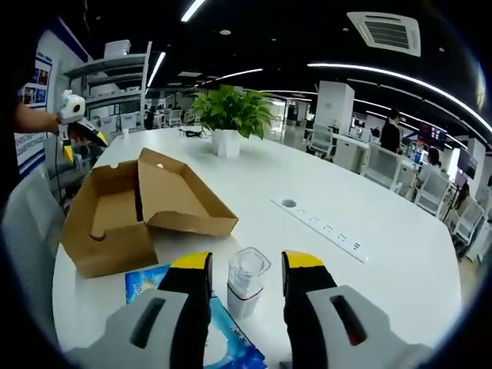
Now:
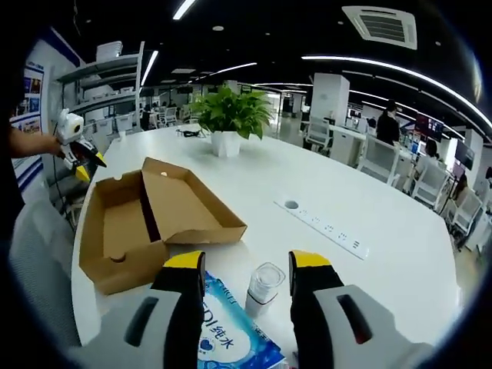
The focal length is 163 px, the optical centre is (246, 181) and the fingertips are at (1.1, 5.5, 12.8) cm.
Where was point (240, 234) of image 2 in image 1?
[230, 228]
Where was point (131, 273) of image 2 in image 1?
[113, 256]
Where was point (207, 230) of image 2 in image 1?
[191, 215]
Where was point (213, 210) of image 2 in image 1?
[203, 200]
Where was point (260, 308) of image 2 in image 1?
[243, 306]
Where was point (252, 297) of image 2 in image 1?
[232, 291]
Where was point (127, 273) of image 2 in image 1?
[108, 255]
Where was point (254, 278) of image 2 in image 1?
[232, 266]
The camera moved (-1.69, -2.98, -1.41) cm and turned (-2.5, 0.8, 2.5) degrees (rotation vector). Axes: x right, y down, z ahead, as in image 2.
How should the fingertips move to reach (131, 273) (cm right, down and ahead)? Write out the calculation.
In image 1: (113, 256)
Lens distortion: too large to triangulate
Depth by eye: about 17.1 cm
Right of the camera: about -17.5 cm
Down from the camera: about 13.9 cm
Offset = (right, down, depth) - fingertips = (-17.5, 13.9, 17.1) - (1.1, 5.5, 12.8) = (-18.6, 8.4, 4.3) cm
Between the fingers? no
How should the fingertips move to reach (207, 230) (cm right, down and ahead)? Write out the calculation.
In image 1: (191, 215)
Lens distortion: small
With the camera's turn undone = (191, 215) rotated by (2.5, -0.8, -2.5) degrees = (190, 210)
Shift in y = 210 - 230 = -20 px
Pixels from centre = 210 - 181 = 29 px
Depth = (focal length * move down - pixels from centre * move ahead) / shift = (163 * (-2.98) - 29 * (-1.41)) / (-20) = (-485.74 - (-40.89)) / (-20) = -444.85 / (-20) = 22.2 cm
Right of the camera: about -5.7 cm
Down from the camera: about 7.0 cm
Offset = (right, down, depth) - fingertips = (-5.7, 7.0, 22.2) - (1.1, 5.5, 12.8) = (-6.8, 1.5, 9.4) cm
Between the fingers? no
